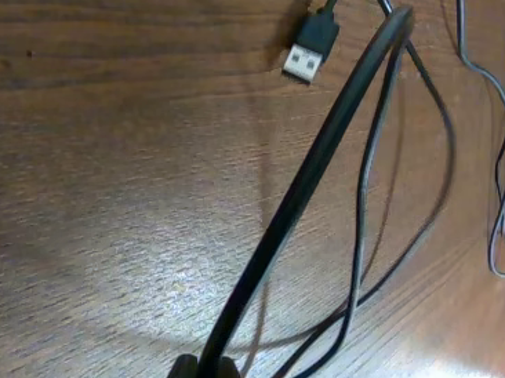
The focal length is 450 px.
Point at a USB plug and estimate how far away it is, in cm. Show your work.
Position in the image: (316, 36)
Endpoints: (296, 77), (329, 11)
Span in pixels = sqrt((329 - 296)^2 + (77 - 11)^2) = 74 px
True span: about 3.0 cm
Depth = focal length * true span / span in pixels = 450 * 3.0 / 74 = 18.2 cm
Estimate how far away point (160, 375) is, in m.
0.151
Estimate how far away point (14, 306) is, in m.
0.111
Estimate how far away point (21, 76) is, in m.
0.104
